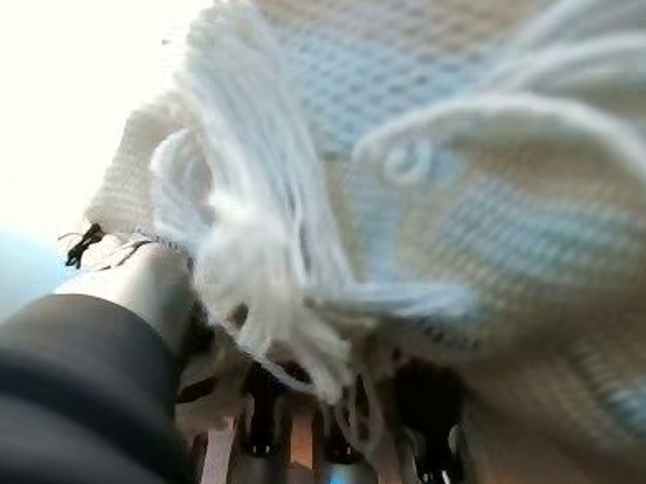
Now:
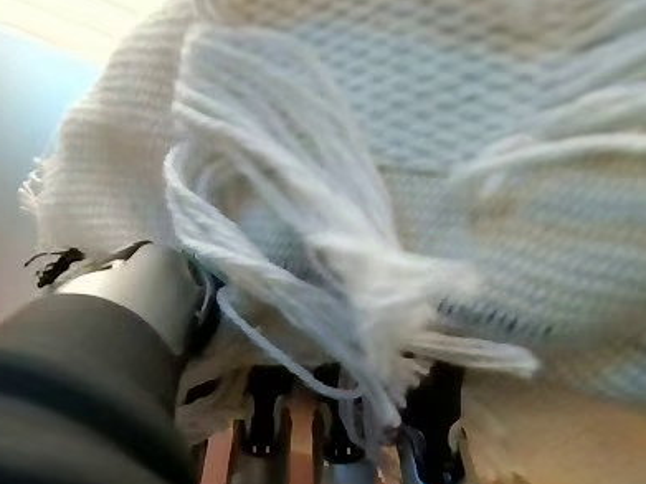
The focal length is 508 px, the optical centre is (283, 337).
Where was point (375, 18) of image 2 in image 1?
moved
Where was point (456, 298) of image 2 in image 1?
moved
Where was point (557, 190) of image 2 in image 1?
moved
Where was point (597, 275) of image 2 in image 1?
moved
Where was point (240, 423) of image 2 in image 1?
moved
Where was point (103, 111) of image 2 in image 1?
moved
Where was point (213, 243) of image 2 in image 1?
moved
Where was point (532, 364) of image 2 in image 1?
moved
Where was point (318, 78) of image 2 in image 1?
moved
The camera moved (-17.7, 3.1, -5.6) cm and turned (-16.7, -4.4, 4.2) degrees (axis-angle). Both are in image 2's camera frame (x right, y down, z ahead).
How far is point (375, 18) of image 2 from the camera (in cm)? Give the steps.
Match in image 1: it moved, so can't triangulate
Estimated depth: about 7.6 cm
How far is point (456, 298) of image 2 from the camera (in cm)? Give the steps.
Match in image 1: it moved, so can't triangulate
Estimated depth: about 8.1 cm
